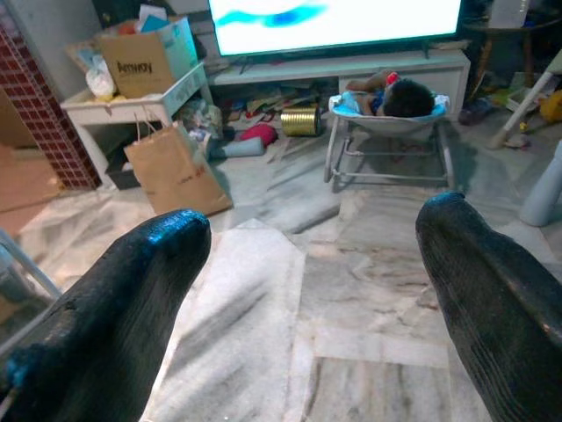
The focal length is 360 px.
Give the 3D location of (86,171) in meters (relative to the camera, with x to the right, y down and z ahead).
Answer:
(-0.893, -0.169, 1.625)

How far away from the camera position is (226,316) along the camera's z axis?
3.364ft

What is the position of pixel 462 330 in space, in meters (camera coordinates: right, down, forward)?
(0.041, 0.027, 0.080)

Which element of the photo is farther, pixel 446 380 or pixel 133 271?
pixel 446 380

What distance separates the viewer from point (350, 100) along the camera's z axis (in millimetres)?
1413

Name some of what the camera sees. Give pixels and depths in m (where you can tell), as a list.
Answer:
- cardboard box [145, 57]
- red brick wall [35, 105]: 1.444 m
- low TV stand [351, 66]
- baby bouncer [391, 119]: 1.091 m
- brown paper bag [176, 171]: 1.276 m
- gold tin [303, 119]

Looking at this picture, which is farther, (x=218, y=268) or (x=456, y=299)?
(x=218, y=268)

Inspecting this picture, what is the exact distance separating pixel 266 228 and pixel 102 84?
1001 mm

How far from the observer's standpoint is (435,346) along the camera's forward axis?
88.0 centimetres

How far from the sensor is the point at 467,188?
1315 mm

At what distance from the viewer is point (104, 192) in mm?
1640

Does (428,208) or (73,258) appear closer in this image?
(428,208)

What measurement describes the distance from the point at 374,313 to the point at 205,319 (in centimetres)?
47.9

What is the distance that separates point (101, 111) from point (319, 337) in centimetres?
123.5

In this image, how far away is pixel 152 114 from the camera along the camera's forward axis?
142.7 centimetres

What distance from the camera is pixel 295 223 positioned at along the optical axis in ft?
4.25

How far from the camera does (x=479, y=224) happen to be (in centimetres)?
8.1
